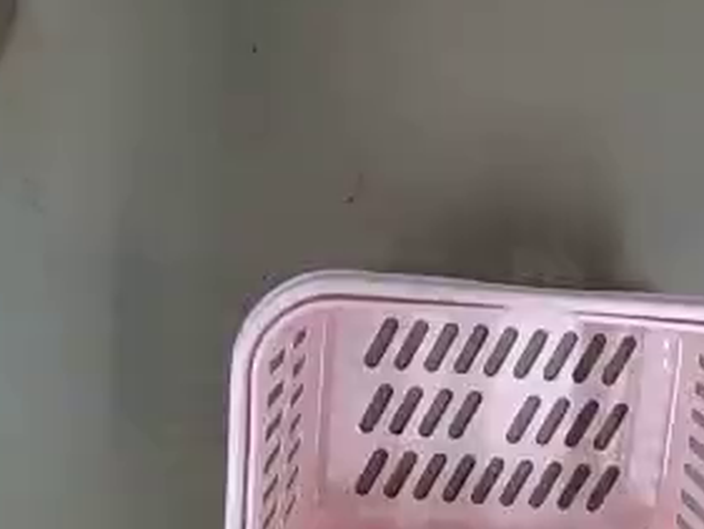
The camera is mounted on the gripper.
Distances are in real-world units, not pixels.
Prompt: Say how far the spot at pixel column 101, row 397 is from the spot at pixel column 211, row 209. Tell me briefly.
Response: About 13.6 cm apart.

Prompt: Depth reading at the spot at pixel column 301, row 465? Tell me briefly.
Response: I'd say 57.5 cm.

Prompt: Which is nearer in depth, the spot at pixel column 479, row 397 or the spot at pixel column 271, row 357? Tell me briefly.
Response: The spot at pixel column 271, row 357, I think.

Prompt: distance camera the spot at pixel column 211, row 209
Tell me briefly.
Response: Looks like 58.9 cm.

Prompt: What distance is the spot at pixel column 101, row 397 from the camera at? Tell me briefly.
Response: Maybe 60.7 cm.

